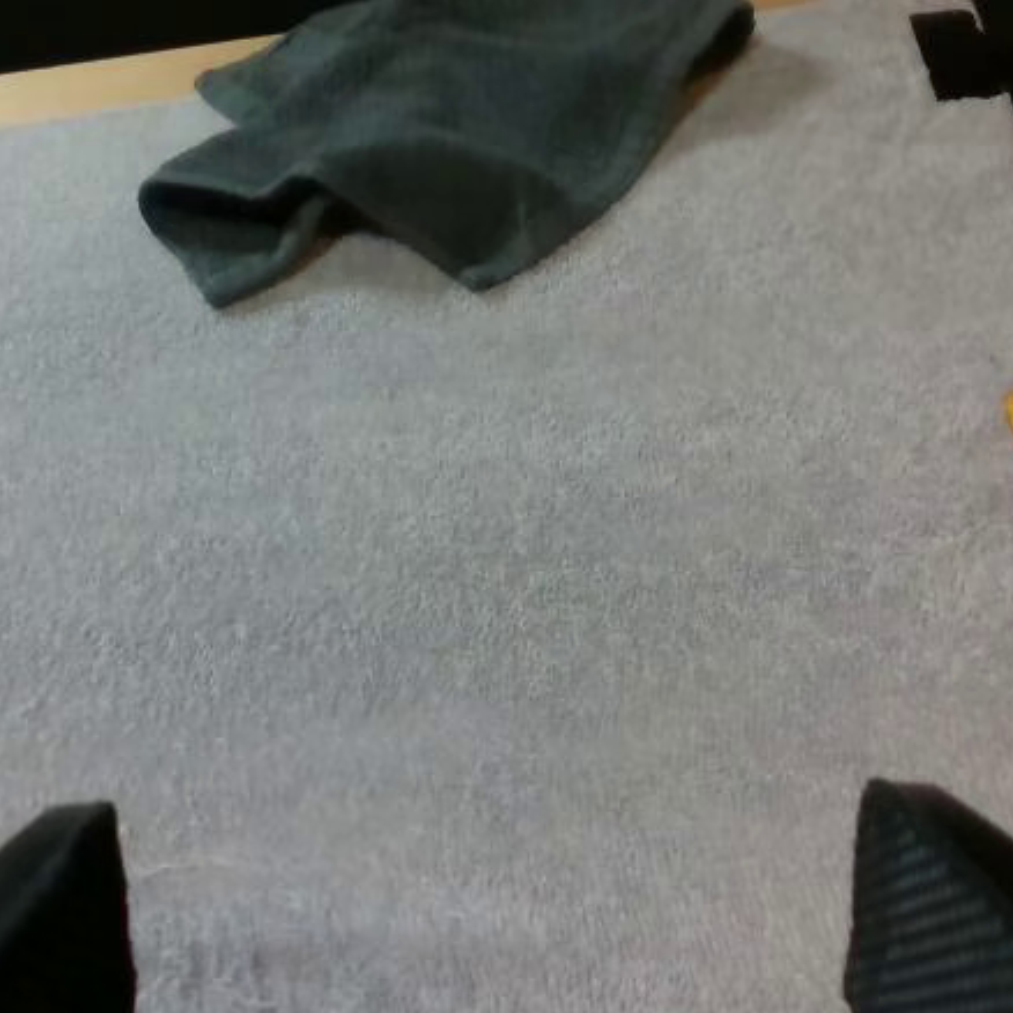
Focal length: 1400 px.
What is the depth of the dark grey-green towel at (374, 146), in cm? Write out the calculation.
Physical size ≈ 20.4 cm
Edges: (171, 159), (668, 128)
Size in the image = √((668 - 171)² + (159 - 128)²) = 498 px
Distance from the camera = focal length · physical size / size in the image = 1400 · 20.4 / 498 = 57.3 cm
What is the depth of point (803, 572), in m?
0.42
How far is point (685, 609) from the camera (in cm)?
41.5
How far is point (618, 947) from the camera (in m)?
0.34
